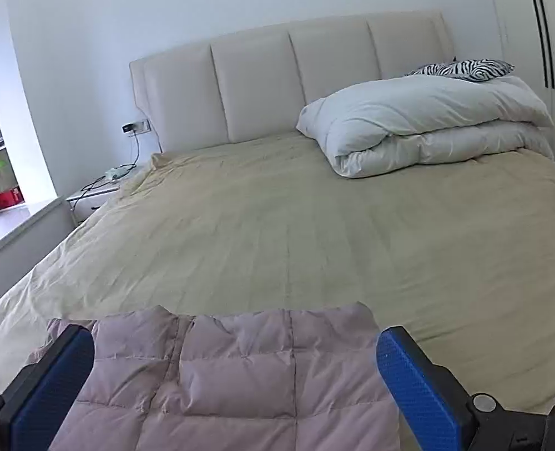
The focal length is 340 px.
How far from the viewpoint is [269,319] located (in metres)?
0.541

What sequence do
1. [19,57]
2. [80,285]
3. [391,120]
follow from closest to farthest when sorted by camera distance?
1. [80,285]
2. [391,120]
3. [19,57]

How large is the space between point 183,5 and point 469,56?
1715 millimetres

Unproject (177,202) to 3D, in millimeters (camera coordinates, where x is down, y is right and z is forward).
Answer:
(-90, -377, 1266)

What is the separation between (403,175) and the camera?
44.94 inches

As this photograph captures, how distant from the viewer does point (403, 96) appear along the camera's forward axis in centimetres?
107.1

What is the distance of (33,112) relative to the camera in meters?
1.708

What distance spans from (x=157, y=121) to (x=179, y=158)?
26.2 cm

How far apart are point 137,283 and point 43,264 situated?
1.543 ft

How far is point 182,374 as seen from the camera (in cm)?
42.9

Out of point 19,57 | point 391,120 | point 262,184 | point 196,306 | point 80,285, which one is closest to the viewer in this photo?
point 196,306

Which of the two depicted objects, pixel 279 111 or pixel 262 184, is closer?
pixel 262 184

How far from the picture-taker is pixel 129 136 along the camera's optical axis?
2.062 m

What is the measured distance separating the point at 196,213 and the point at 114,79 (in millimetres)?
1406

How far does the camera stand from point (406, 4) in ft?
5.164

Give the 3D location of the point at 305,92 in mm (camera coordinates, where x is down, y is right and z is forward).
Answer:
(-696, 159, 1719)

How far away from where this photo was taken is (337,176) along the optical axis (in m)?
1.245

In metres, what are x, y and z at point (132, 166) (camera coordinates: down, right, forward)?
(-0.398, -0.944, 2.105)

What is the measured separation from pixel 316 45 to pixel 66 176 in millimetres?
1768

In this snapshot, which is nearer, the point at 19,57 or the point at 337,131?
the point at 337,131

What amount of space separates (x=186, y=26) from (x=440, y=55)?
1474 mm

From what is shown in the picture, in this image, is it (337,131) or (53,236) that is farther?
(53,236)

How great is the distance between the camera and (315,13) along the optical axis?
1.673m
